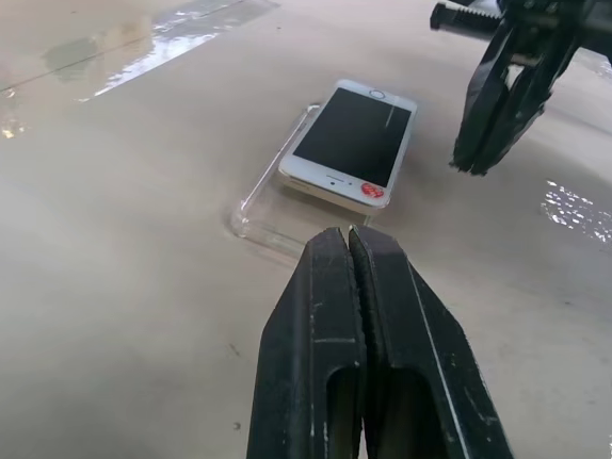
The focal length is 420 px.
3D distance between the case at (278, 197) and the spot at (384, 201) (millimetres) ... 51
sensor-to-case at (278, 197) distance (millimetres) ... 205
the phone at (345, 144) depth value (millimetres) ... 232
